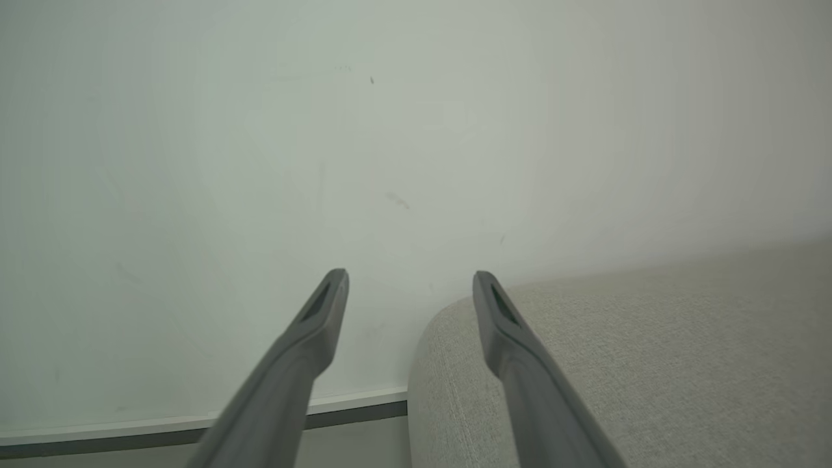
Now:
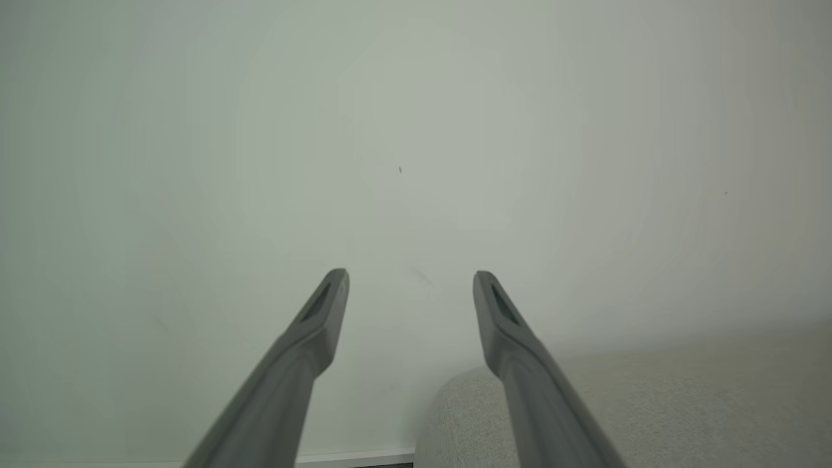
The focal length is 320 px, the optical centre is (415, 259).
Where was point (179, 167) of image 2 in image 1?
[111, 84]
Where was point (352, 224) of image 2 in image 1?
[322, 145]
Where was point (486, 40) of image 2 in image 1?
out of view
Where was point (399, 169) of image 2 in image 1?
[371, 74]
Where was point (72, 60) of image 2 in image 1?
out of view
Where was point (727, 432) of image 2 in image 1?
[744, 338]
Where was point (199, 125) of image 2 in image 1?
[129, 29]
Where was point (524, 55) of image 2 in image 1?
out of view
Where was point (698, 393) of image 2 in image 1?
[708, 303]
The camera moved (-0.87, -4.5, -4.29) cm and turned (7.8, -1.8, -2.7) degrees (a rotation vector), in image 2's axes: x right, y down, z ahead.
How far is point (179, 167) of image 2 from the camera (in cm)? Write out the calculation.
Same point in image 1: (111, 84)
Lens distortion: too large to triangulate
Depth by eye ≈ 45.4 cm
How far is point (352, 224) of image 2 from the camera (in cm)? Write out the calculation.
Same point in image 1: (322, 145)
Lens distortion: small
With the camera's turn undone = (322, 145) rotated by (-7.8, 1.8, 2.7) degrees = (340, 189)
Parallax in y = 189 - 224 = -35 px
Pixels from centre = 189 - 259 = -70 px
Depth = (focal length · move down - pixels from centre · move ahead) / parallax = (320 · (-4.5) - (-70) · (-4.29)) / (-35) = (-1440 - 300.3) / (-35) = -1740.3 / (-35) = 49.7 cm
